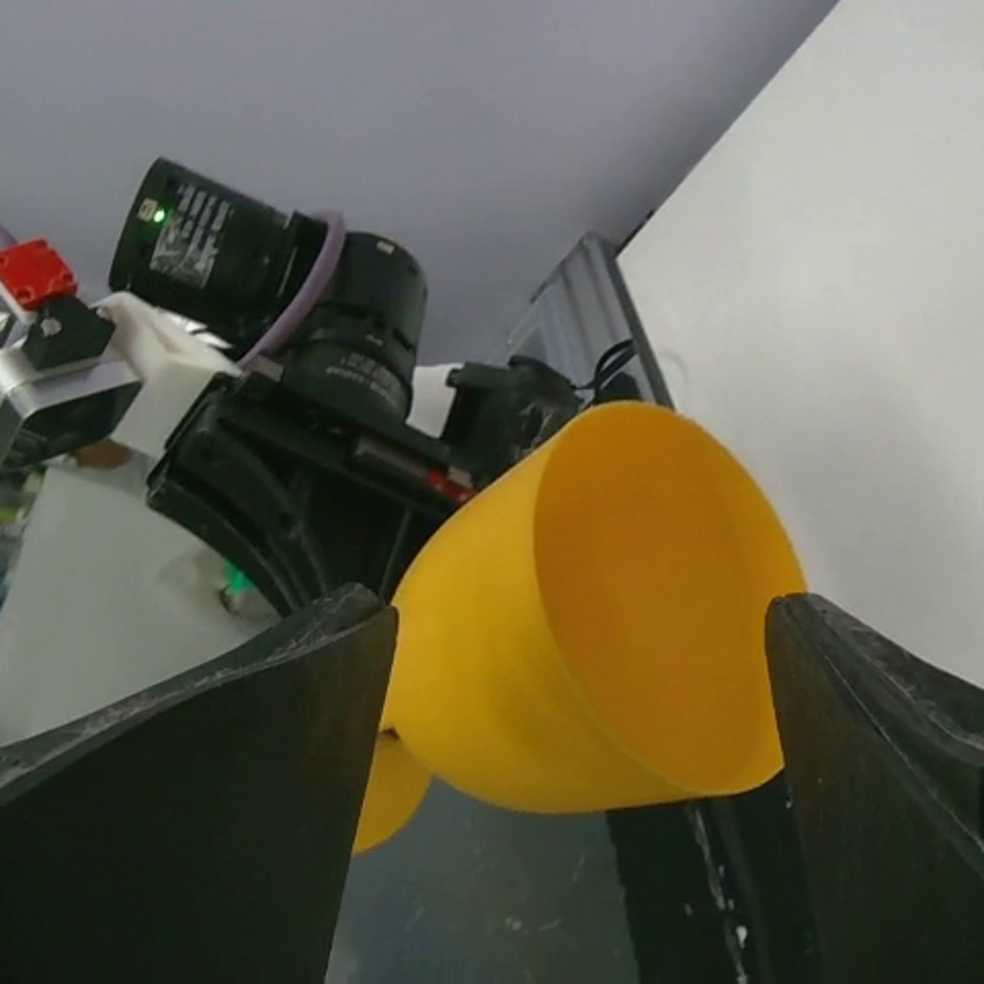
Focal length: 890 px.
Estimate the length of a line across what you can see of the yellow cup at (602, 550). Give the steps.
True size ≈ 8.1 cm
Edges: (579, 810), (615, 404)
Size in the image = √((615 - 579)² + (810 - 404)²) = 408 px
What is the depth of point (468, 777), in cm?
18.6
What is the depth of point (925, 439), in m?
0.457
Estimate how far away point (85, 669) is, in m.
2.216
